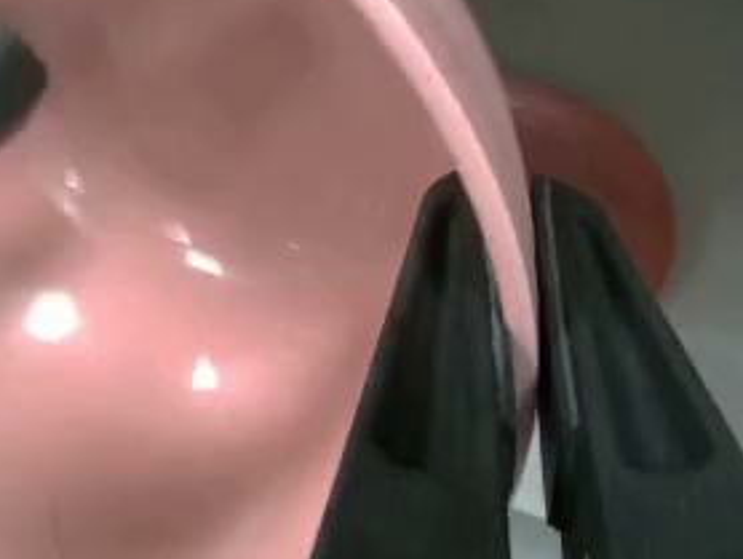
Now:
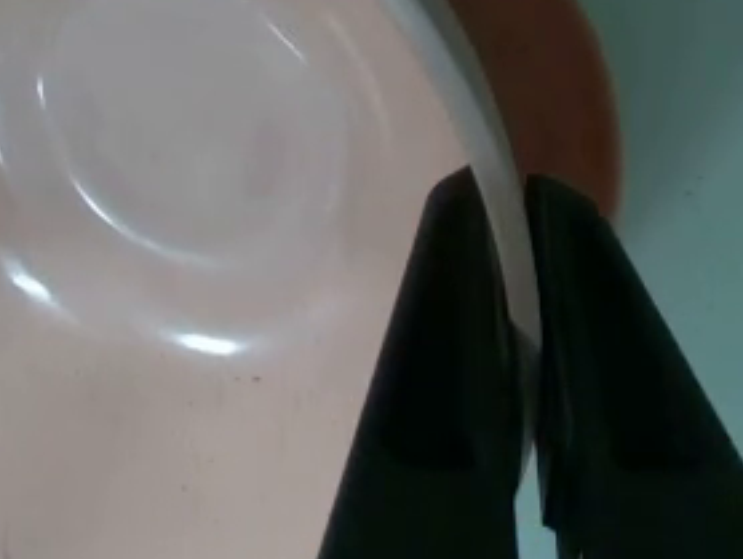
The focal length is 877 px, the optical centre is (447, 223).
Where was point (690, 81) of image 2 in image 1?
[724, 221]
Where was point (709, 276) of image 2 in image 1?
[727, 323]
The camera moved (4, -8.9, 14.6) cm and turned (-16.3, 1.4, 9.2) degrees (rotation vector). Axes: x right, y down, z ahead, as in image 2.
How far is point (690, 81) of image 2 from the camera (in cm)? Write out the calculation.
Match in image 1: (724, 221)
Lens distortion: small
Without the rotation = (724, 221) rotated by (16.3, -1.4, -9.2) degrees = (689, -79)
Shift in y = -79 − 81 = -160 px
Pixels from centre = -79 − 223 = -302 px
Depth = (focal length × move down − pixels from centre × move ahead) ÷ shift = (877 × (-8.9) − (-302) × 14.6) ÷ (-160) = (-7805.3 − (-4409.2)) ÷ (-160) = -3396.1 ÷ (-160) = 21.2 cm
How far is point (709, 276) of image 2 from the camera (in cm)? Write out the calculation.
Match in image 1: (727, 323)
Lens distortion: small
Without the rotation = (727, 323) rotated by (16.3, -1.4, -9.2) degrees = (700, 28)
Shift in y = 28 − 276 = -248 px
Pixels from centre = 28 − 223 = -195 px
Depth = (focal length × move down − pixels from centre × move ahead) ÷ shift = (877 × (-8.9) − (-195) × 14.6) ÷ (-248) = (-7805.3 − (-2847)) ÷ (-248) = -4958.3 ÷ (-248) = 20.0 cm
